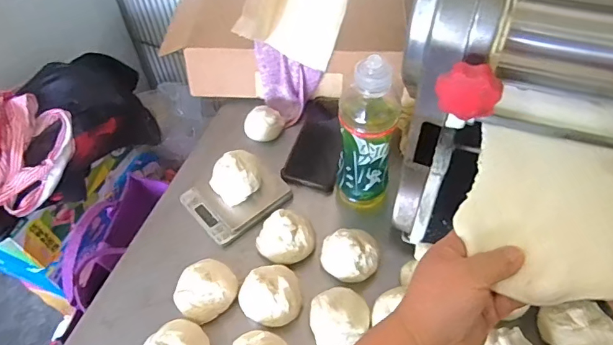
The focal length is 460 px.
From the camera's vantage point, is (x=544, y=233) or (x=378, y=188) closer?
(x=544, y=233)

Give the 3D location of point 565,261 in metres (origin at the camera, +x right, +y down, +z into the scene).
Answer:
(0.193, 0.066, 0.345)

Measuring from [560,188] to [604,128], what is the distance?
0.075 meters

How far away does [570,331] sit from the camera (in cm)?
49.8

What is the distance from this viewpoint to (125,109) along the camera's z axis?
0.935 m

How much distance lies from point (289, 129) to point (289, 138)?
20mm

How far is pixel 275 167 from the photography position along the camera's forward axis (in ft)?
2.236

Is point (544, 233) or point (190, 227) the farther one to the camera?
point (190, 227)

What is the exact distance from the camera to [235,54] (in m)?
0.741

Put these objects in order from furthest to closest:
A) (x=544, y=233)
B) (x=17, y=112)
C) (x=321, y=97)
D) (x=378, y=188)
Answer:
(x=17, y=112), (x=321, y=97), (x=378, y=188), (x=544, y=233)

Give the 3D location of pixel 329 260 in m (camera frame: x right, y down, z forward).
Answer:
(0.028, 0.109, 0.574)

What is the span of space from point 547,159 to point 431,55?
132mm

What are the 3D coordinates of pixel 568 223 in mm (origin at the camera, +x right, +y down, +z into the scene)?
(203, 40, 359)

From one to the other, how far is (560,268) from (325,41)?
0.308 m

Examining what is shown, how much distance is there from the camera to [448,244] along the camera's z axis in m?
0.358

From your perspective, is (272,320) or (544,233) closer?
(544,233)

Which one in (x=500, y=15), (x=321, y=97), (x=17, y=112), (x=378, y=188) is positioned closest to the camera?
(x=500, y=15)

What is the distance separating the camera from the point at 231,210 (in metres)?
0.641

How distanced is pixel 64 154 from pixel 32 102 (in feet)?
0.424

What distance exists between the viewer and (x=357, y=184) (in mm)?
604

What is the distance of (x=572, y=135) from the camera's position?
0.387 meters

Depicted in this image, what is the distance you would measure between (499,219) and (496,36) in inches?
5.47

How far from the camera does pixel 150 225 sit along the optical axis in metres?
0.644
